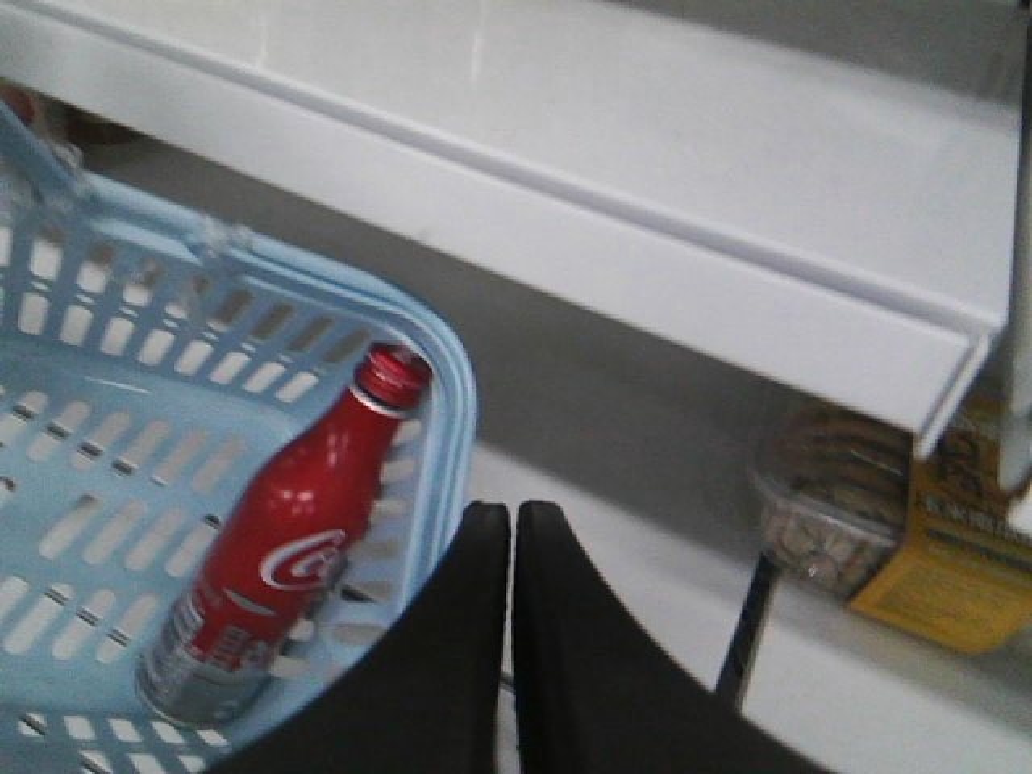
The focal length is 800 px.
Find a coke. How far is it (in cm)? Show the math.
Location: (274, 557)
Opposite edges: (168, 718), (409, 350)
Size in pixels = sqrt((409 - 168)^2 + (718 - 350)^2) = 440 px
Actual size: about 19.1 cm
Depth = focal length * actual size / size in pixels = 800 * 19.1 / 440 = 34.7 cm
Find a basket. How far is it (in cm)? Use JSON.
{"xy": [173, 342], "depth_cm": 37.6}
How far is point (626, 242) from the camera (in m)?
0.237
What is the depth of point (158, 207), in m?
0.292
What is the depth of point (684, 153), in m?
0.264
